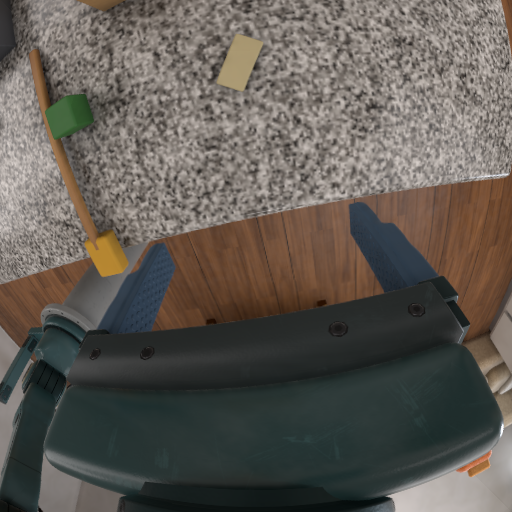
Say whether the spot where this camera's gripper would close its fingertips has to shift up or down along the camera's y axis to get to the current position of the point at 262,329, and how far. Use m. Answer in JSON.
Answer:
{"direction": "down", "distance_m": 0.029}

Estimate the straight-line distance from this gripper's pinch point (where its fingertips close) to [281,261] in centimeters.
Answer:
134.4

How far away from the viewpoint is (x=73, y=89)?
21.5 centimetres

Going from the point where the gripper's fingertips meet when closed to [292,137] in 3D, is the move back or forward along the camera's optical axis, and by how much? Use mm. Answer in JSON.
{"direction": "forward", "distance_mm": 111}

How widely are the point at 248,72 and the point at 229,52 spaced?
0.098 feet

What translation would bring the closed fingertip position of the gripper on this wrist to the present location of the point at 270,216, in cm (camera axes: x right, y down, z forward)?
(7.4, -19.2, 118.0)

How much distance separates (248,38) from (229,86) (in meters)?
0.056

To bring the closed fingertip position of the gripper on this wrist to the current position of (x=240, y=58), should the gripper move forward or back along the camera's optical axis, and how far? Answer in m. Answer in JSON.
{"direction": "forward", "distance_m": 0.058}

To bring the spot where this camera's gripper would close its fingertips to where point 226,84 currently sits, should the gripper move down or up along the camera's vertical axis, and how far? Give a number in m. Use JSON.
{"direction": "up", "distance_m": 0.163}

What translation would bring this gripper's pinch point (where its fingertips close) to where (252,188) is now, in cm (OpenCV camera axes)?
(-0.4, -6.7, 14.5)

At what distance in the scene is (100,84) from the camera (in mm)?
218

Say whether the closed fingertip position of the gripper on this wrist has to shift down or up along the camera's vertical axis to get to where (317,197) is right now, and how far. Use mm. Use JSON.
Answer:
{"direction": "up", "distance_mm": 59}

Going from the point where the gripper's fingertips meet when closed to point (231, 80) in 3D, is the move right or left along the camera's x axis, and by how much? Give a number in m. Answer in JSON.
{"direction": "left", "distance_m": 0.025}

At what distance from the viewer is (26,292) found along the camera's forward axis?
66.16 inches

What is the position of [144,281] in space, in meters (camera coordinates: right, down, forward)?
(-0.056, 0.013, 0.123)

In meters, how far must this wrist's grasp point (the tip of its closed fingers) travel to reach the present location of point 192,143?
0.175

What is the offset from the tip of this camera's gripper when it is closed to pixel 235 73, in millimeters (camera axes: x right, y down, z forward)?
(-21, -173, 67)

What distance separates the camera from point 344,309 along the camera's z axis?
6.2 centimetres

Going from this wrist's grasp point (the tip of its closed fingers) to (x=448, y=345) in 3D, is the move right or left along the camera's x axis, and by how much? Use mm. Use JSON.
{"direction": "right", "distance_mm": 42}

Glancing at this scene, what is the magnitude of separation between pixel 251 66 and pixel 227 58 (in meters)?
0.026
